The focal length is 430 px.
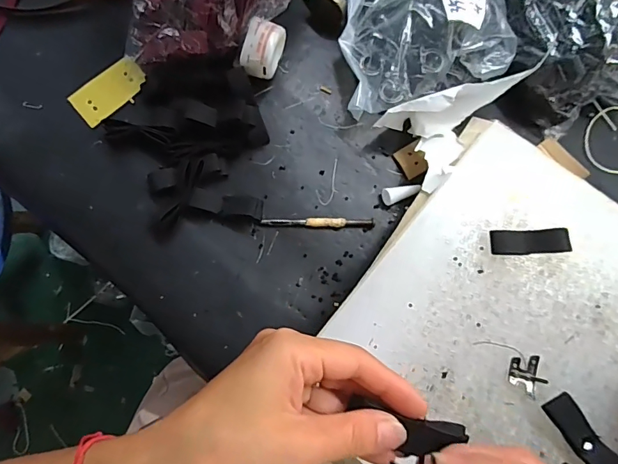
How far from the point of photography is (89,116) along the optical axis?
359 mm

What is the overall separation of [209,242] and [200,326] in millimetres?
67

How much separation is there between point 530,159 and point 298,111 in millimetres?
194

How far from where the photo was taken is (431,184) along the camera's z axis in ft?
1.152

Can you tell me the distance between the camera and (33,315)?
3.195 feet

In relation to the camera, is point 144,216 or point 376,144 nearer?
point 144,216

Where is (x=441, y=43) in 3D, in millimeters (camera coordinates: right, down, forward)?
(108, -156, 361)

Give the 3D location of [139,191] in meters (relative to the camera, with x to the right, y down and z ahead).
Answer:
(-0.142, -0.034, 0.346)

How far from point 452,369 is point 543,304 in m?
0.082

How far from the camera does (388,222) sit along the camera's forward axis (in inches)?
14.73

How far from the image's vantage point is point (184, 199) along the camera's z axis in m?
0.336

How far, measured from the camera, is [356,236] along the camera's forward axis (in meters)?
0.369

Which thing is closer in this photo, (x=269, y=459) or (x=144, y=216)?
(x=269, y=459)

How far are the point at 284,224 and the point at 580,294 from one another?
0.220 metres

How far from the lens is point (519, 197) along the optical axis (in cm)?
34.2

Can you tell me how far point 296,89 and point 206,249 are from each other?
166 millimetres

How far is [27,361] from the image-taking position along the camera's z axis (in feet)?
3.054

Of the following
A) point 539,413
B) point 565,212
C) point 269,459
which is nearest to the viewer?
point 269,459

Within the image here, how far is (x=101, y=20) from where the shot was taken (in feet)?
1.257

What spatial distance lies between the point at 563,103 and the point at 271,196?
25.5cm

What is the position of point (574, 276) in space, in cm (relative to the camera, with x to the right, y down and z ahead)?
(18.8, 3.0, 33.2)

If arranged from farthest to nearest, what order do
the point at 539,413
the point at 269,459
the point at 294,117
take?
the point at 294,117 → the point at 539,413 → the point at 269,459

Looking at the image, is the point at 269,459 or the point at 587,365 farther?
the point at 587,365
